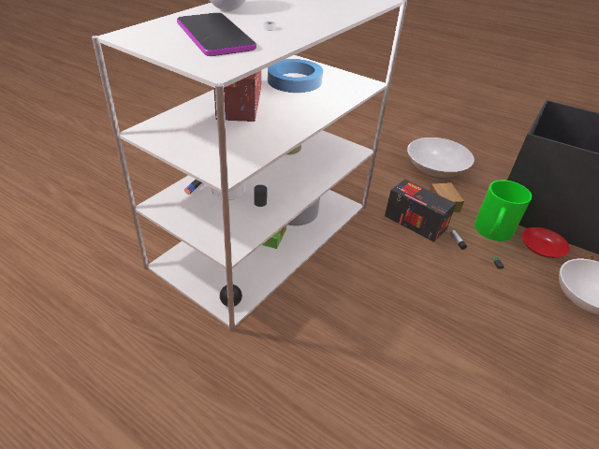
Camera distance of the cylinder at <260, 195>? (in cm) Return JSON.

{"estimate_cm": 83.4}

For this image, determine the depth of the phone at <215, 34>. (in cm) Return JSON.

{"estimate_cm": 63.1}

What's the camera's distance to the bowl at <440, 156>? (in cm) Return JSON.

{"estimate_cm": 131.2}

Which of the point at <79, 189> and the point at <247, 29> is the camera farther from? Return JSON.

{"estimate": "point at <79, 189>"}

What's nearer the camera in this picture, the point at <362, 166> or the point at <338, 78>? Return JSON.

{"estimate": "point at <338, 78>"}

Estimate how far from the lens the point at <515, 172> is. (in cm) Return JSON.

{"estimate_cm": 105.1}

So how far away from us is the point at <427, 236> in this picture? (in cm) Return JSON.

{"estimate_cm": 105.1}

